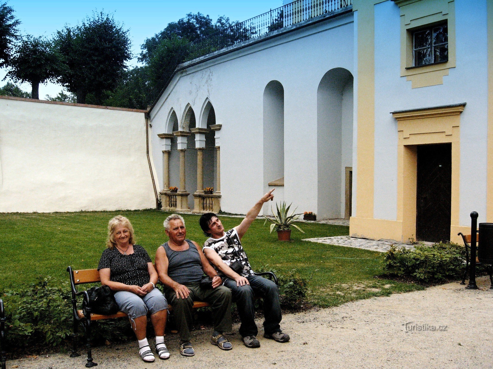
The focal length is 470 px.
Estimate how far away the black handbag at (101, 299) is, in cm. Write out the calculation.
Opposite edges: (101, 285), (108, 314)
True size ~ 26.7 cm
Apparent size = sqrt((108 - 101)**2 + (314 - 285)**2) = 30 px
Depth = focal length * true size / apparent size = 470 * 26.7 / 30 = 418.3 cm
